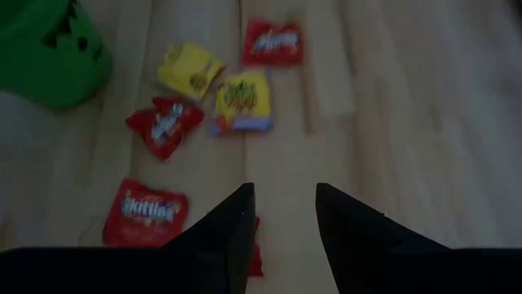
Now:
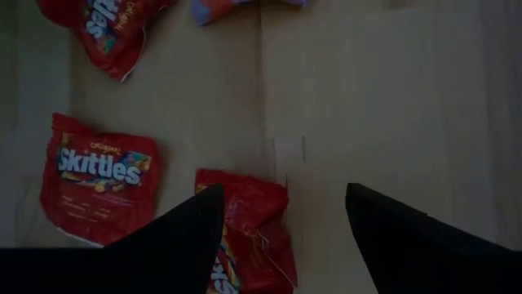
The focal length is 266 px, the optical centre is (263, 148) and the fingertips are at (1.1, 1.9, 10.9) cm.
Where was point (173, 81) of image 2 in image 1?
[195, 164]
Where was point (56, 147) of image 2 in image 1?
[121, 198]
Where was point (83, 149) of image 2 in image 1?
[140, 199]
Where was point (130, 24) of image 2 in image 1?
[176, 133]
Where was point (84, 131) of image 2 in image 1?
[142, 188]
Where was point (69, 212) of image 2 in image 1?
[126, 238]
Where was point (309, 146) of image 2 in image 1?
[270, 203]
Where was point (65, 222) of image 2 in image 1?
[121, 244]
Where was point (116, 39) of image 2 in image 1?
[166, 140]
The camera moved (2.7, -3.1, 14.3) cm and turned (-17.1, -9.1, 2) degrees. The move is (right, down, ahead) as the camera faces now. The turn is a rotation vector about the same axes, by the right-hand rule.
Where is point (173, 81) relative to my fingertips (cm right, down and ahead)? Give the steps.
Match in image 1: (195, 164)
Lens distortion: small
Corrected for the turn = (195, 164) rotated by (17.1, 9.1, -2) degrees = (237, 86)
Shift in x = 237 - 173 = 64 px
Pixels from centre = 237 - 263 = -26 px
Depth = (focal length × move right - pixels from centre × move ahead) / shift = (266 × 2.7 - (-26) × 14.3) / 64 = (718.2 - (-371.8)) / 64 = 1090 / 64 = 17.0 cm
Right of the camera = (x - centre x) × depth / focal length = (173 - 263) × 17.0 / 266 = -5.8 cm
Down from the camera = (y - centre y) × depth / focal length = (81 - 148) × 17.0 / 266 = -4.3 cm
Offset = (right, down, depth) - fingertips = (-5.8, -4.3, 17.0) - (1.1, 1.9, 10.9) = (-6.9, -6.2, 6.1) cm
Would closing now pinch that exact spot? no
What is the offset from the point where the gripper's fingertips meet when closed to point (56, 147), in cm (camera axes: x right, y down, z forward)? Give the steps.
Match in image 1: (121, 198)
Lens distortion: small
Corrected for the turn = (121, 198) rotated by (17.1, 9.1, -2) degrees = (173, 121)
Shift in x = 173 - 56 = 117 px
Pixels from centre = 173 - 263 = -90 px
Depth = (focal length × move right - pixels from centre × move ahead) / shift = (266 × 2.7 - (-90) × 14.3) / 117 = (718.2 - (-1287)) / 117 = 2005.2 / 117 = 17.1 cm
Right of the camera = (x - centre x) × depth / focal length = (56 - 263) × 17.1 / 266 = -13.3 cm
Down from the camera = (y - centre y) × depth / focal length = (147 - 148) × 17.1 / 266 = -0.1 cm
Offset = (right, down, depth) - fingertips = (-13.3, -0.1, 17.1) - (1.1, 1.9, 10.9) = (-14.4, -2.0, 6.2) cm
Would closing now pinch that exact spot? no
